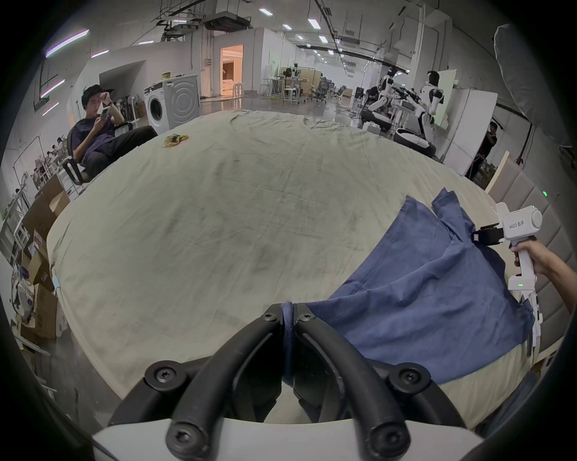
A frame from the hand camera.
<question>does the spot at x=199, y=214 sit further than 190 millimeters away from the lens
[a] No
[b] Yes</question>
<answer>b</answer>
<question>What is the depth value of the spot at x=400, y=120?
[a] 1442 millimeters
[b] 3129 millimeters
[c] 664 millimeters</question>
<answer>b</answer>
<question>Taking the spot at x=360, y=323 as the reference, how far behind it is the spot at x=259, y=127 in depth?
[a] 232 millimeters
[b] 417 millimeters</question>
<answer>b</answer>
